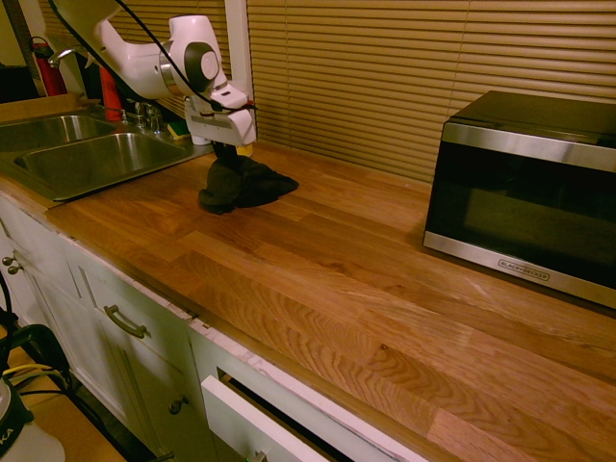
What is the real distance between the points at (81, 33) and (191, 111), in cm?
30.9
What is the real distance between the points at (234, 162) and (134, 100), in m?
0.25
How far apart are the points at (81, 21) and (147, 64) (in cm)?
14.1
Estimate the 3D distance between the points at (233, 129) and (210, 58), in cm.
14.4
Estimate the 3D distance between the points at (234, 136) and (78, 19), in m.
0.34
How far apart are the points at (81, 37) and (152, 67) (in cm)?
11.5
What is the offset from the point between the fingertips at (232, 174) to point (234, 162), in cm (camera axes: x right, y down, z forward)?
1.1, -2.5, -3.0
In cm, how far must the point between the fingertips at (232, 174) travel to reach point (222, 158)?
4.8
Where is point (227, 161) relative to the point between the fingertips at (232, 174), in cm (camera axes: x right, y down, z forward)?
-0.3, -2.5, -4.0
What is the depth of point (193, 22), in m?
0.70
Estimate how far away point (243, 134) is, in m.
0.79
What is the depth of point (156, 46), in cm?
66.2
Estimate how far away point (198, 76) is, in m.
0.67
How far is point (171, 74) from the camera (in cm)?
65.8
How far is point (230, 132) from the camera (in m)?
0.80
